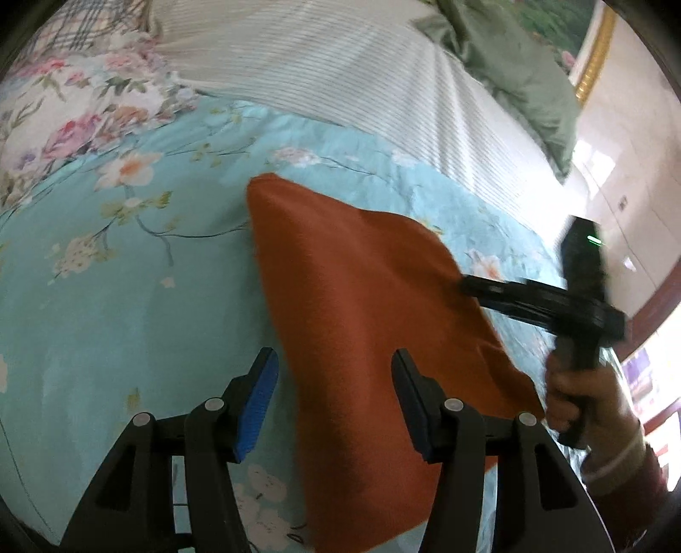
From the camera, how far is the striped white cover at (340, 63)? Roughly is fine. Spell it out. Thirty-six centimetres
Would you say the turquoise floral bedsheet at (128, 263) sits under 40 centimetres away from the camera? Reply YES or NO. YES
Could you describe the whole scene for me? A rust-orange cloth lies on a bed covered with a light blue floral sheet, with a striped white cover and some pillows or cushions farther back. Black gripper jaws reach in from the bottom edge. On the right, a hand holds a black handheld device near the cloth.
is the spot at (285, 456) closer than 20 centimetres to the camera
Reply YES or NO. YES
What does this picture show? It shows a rust-orange cloth on a blue floral bed, with black gripper jaws in the foreground and a hand holding a black device on the right.
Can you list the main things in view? Bed, floral sheet, orange-brown cloth, pillows, gripper jaws, hand holding a black device
